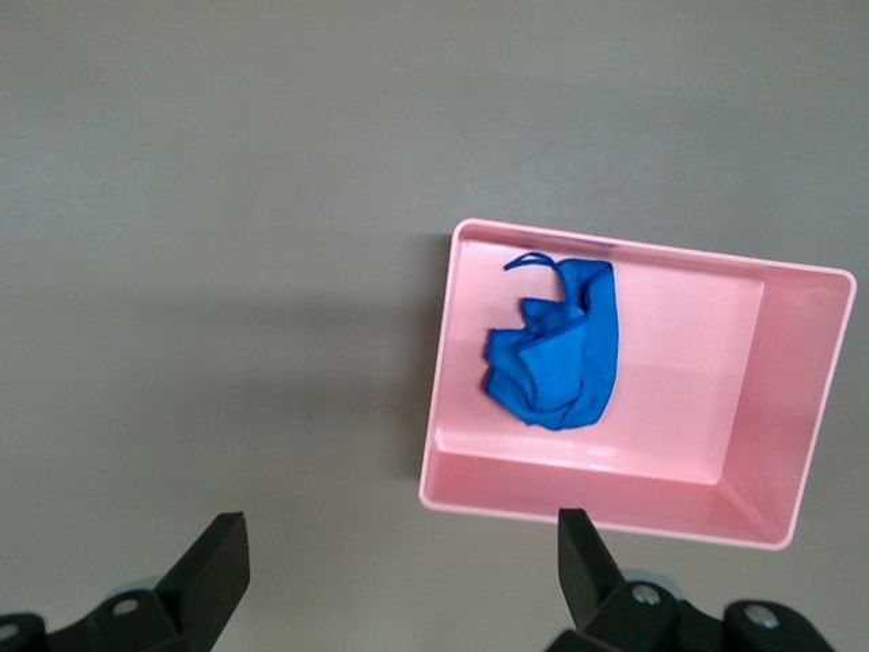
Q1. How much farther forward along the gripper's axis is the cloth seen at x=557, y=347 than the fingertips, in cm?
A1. 31.6

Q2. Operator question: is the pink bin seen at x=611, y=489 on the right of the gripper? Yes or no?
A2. yes

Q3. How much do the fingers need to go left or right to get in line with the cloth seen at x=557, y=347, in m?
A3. 0.122 right

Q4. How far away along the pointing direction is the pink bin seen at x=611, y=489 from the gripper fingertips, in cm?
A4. 33.2

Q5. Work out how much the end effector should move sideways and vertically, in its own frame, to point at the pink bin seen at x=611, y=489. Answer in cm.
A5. 18.4 right / 13.7 down

